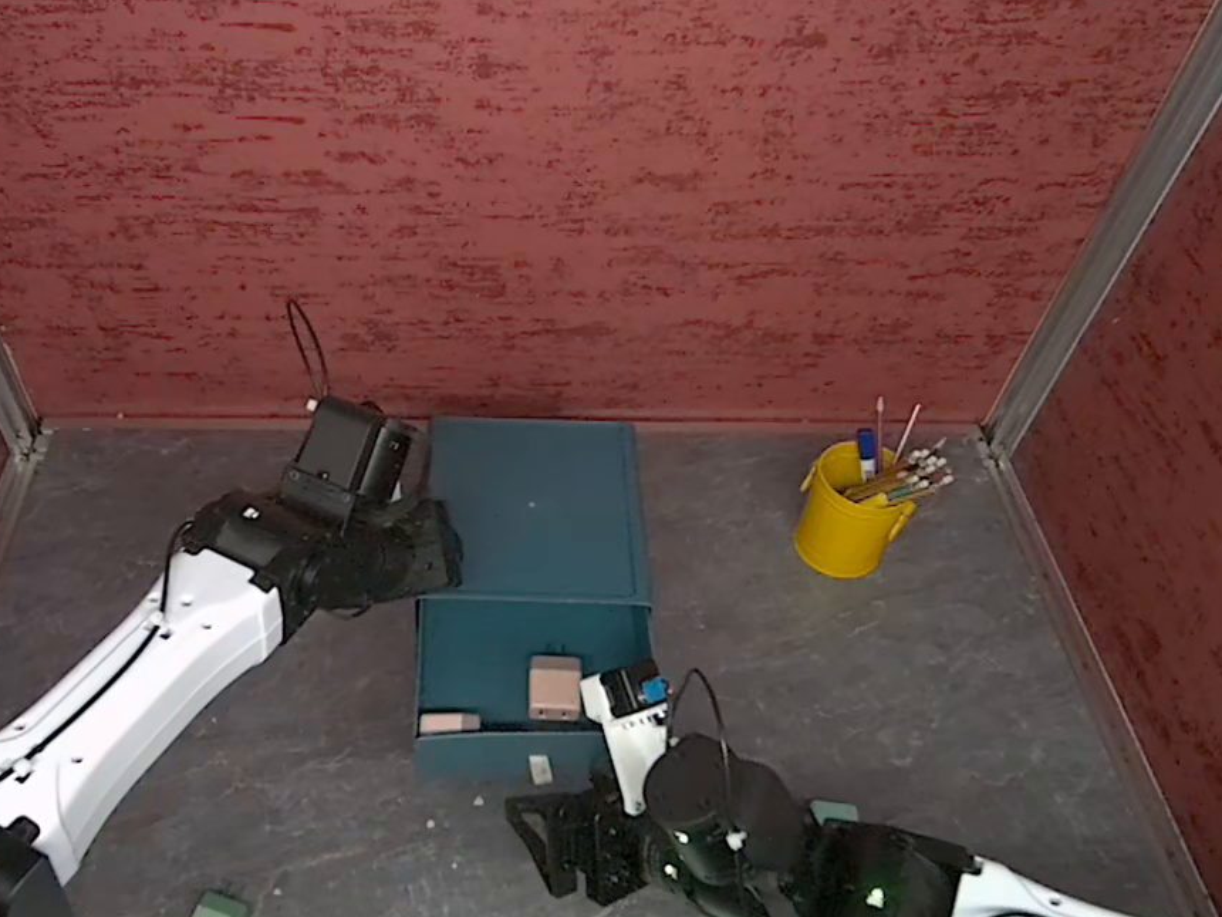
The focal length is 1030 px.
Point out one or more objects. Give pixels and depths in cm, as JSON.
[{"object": "yellow pen cup", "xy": [841, 535], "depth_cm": 105.9}, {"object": "pens in cup", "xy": [904, 469], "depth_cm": 97.3}]
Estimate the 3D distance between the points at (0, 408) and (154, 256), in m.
0.30
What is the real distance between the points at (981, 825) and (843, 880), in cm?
46.6
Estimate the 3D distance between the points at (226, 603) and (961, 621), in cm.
83.1
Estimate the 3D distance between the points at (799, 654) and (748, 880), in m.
0.52
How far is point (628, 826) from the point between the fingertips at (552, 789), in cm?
10.6
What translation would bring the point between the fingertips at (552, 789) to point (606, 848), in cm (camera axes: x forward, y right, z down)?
-10.3, 2.6, 1.0
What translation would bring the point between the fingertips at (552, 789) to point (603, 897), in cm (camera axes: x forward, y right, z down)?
-10.3, 2.4, 4.1
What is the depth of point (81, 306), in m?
1.14
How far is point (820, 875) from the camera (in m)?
0.57
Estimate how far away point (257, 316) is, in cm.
115.2
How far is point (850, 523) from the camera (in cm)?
104.0
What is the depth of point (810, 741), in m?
0.98
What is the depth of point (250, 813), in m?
0.93
